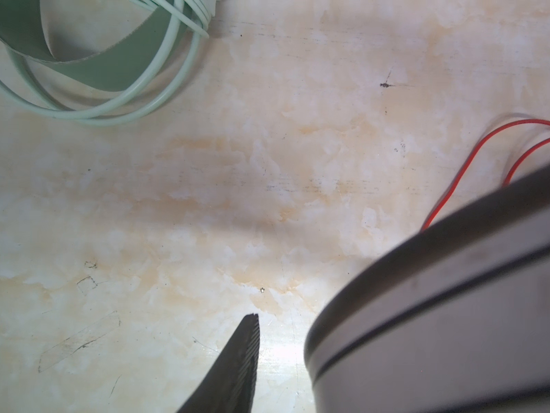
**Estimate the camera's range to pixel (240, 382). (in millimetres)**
approximately 71 millimetres

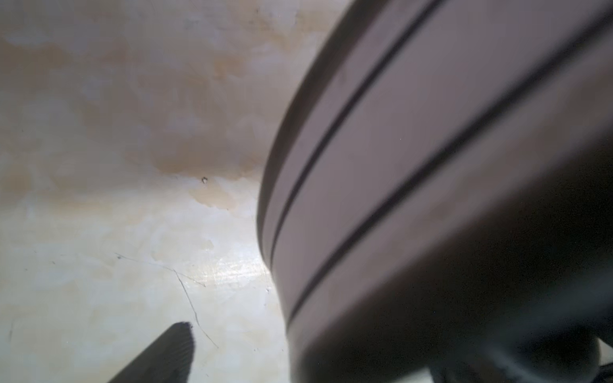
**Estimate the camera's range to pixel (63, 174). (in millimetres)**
approximately 146 millimetres

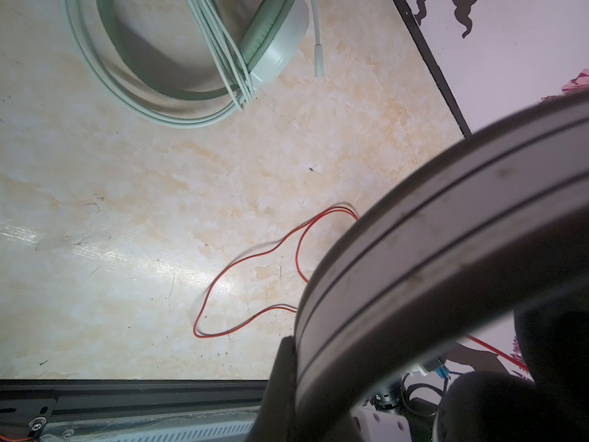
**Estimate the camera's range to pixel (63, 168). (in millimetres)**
approximately 272 millimetres

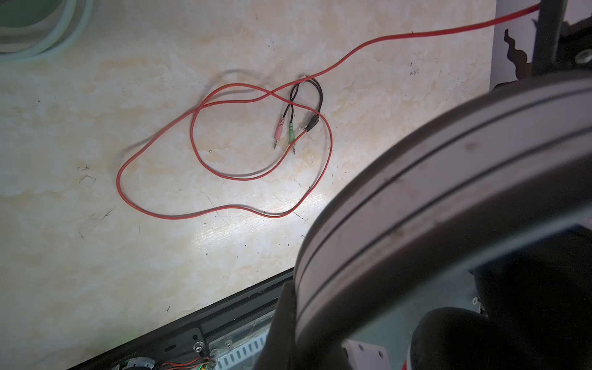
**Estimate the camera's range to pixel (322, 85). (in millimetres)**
approximately 346 millimetres

